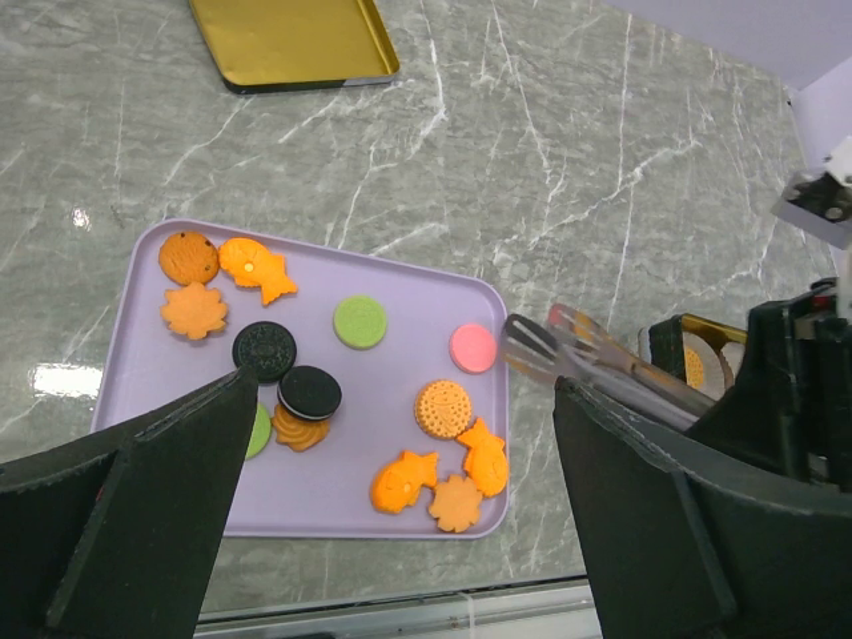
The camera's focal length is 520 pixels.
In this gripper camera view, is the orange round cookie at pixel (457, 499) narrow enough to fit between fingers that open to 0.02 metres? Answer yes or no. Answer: no
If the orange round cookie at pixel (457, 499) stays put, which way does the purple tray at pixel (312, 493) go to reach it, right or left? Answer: right
